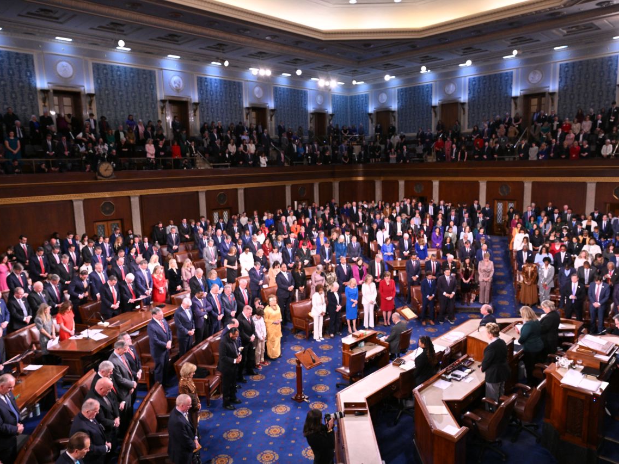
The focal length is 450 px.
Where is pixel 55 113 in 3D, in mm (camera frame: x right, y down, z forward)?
(-9957, -4659, 17634)

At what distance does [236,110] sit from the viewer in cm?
2378

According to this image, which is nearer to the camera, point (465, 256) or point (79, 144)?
point (465, 256)

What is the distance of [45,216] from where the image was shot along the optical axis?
49.9ft

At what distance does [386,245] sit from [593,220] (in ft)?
24.3

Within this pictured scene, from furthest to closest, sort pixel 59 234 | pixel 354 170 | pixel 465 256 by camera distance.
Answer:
1. pixel 354 170
2. pixel 59 234
3. pixel 465 256

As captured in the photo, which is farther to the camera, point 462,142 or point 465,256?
point 462,142

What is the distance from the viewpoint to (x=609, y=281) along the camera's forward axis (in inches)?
406

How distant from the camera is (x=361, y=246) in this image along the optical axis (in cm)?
1710

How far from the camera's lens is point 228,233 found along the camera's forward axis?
655 inches

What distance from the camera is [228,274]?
12.3 metres

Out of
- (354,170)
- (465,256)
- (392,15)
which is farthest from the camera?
(354,170)

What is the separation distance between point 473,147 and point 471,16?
6.03 metres

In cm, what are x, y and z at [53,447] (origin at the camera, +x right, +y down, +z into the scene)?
(-298, 251, 523)

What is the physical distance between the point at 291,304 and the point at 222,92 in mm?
15699

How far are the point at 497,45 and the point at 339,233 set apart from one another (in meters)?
12.9

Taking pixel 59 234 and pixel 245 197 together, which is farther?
pixel 245 197

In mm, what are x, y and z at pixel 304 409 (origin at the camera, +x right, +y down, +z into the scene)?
(-92, 3047, 7638)

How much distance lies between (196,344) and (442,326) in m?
6.02

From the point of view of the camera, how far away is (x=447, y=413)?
6017mm

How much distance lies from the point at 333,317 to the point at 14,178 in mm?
10999

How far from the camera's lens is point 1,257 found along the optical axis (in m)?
11.0

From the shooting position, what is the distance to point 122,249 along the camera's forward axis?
13347mm
